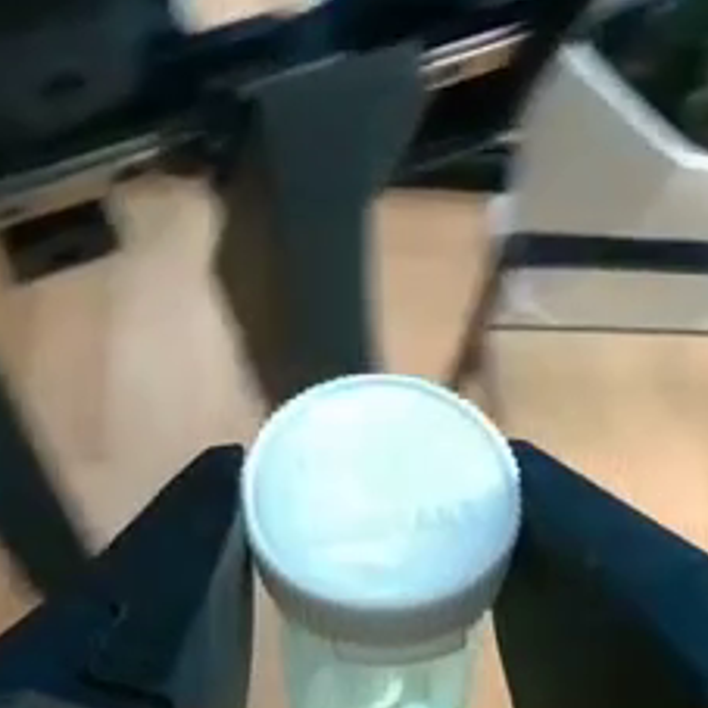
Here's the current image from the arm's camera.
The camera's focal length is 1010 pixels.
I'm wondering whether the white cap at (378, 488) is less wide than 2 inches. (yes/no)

yes

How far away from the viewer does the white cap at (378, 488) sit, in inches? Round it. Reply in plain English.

Looking through the camera, the white cap at (378, 488) is about 4 inches away.

